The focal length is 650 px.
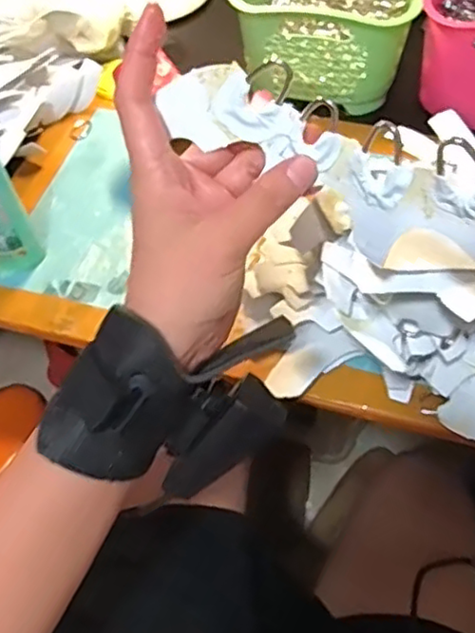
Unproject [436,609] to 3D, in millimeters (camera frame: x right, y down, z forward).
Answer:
(170, 248, 575)

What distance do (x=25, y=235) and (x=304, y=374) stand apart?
0.281 metres

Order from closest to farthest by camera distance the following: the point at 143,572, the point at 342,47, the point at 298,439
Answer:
the point at 143,572
the point at 342,47
the point at 298,439

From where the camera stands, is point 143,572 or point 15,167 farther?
point 15,167

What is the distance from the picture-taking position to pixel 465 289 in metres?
0.364

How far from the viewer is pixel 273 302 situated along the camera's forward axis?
0.535 meters

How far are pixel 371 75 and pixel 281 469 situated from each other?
0.722 metres

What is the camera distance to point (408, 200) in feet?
0.916

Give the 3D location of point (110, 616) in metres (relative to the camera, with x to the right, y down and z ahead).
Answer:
(-0.099, 0.233, 0.533)

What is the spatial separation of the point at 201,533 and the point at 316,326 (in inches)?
8.22

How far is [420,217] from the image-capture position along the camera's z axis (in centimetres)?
28.1

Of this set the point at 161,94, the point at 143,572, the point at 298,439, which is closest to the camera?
the point at 161,94

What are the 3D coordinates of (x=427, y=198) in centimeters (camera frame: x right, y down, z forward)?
(8.1, -5.1, 27.4)

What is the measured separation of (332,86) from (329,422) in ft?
2.463

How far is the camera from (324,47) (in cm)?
62.1

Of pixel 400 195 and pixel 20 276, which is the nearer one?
pixel 400 195

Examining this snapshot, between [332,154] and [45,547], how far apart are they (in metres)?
0.229

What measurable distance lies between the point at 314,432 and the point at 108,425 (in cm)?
100.2

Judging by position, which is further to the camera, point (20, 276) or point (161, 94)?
point (20, 276)

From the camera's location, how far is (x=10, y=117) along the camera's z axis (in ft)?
2.105

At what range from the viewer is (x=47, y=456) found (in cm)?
30.9

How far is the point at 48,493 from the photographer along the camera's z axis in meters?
0.316

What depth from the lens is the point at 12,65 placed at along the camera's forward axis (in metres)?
0.662
